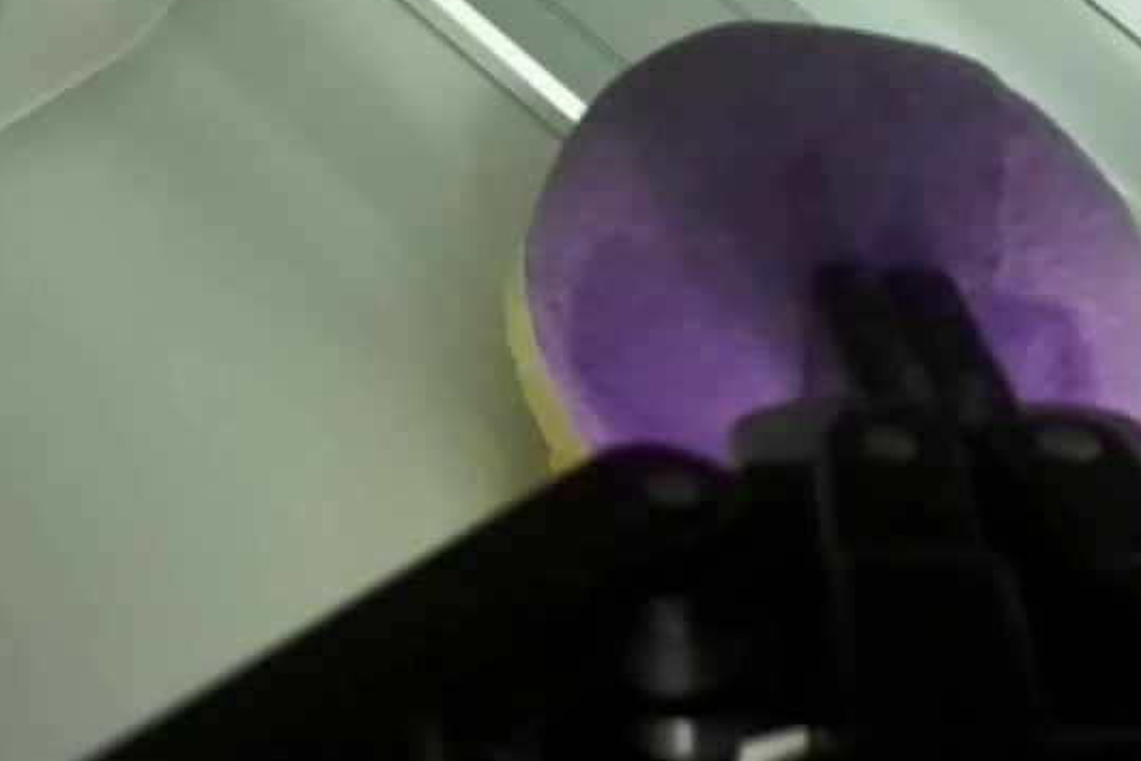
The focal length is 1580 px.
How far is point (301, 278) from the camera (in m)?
0.479
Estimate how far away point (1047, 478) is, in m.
0.124
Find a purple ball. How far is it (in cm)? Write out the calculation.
Pixel: (796, 149)
Edge pixels: (526, 248), (1138, 231)
Apparent size = √((1138 − 526)² + (248 − 231)²) = 612 px
Actual size ≈ 6.9 cm
Depth = focal length × actual size / apparent size = 1580 × 6.9 / 612 = 17.8 cm
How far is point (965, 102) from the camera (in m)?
0.179
